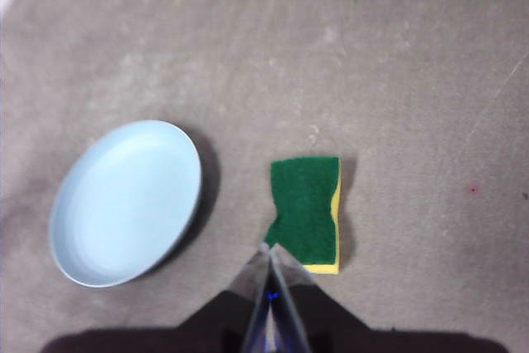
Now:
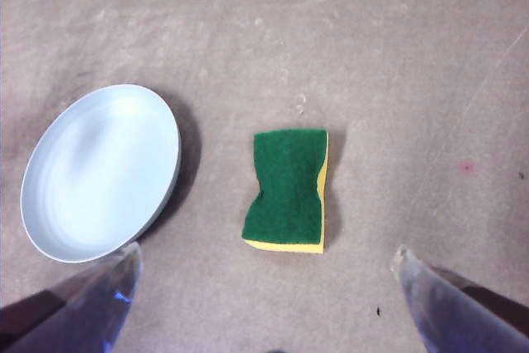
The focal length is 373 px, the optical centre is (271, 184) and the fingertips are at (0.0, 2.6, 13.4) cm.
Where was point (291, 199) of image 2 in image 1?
[307, 223]
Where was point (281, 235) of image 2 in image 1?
[298, 256]
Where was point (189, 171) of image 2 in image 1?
[209, 199]
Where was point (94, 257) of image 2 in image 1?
[119, 282]
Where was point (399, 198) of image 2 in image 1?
[410, 220]
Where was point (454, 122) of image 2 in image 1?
[459, 147]
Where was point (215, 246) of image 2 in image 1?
[234, 269]
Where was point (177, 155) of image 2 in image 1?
[198, 182]
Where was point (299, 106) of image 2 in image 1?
[312, 136]
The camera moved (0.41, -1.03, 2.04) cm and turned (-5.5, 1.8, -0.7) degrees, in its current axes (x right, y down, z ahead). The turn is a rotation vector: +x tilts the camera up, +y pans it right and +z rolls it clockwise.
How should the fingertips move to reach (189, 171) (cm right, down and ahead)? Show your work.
Match in image 1: (209, 199)
Lens distortion: small
Without the rotation = (209, 199) rotated by (5.5, -1.8, 0.7) degrees = (197, 162)
Disparity in y = 162 - 171 = -9 px, too small to triangulate
Depth by eye ~ 38.3 cm
Right of the camera = (x - centre x) * depth / focal length = (189 - 271) * 38.3 / 373 = -8.4 cm
Down from the camera = (y - centre y) * depth / focal length = (171 - 184) * 38.3 / 373 = -1.3 cm
Offset = (right, down, depth) - fingertips = (-8.4, -1.3, 38.3) - (0.0, 2.6, 13.4) = (-8.4, -3.9, 24.9) cm
Would the fingertips close on that exact spot? no
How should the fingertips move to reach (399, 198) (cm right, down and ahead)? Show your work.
Match in image 1: (410, 220)
Lens distortion: small, but the shift is too small to rely on once the turn is undone
Depth by eye ~ 30.4 cm
Right of the camera = (x - centre x) * depth / focal length = (399 - 271) * 30.4 / 373 = 10.4 cm
Down from the camera = (y - centre y) * depth / focal length = (198 - 184) * 30.4 / 373 = 1.1 cm
Offset = (right, down, depth) - fingertips = (10.4, 1.1, 30.4) - (0.0, 2.6, 13.4) = (10.4, -1.5, 17.0) cm
Would the fingertips close on that exact spot? no
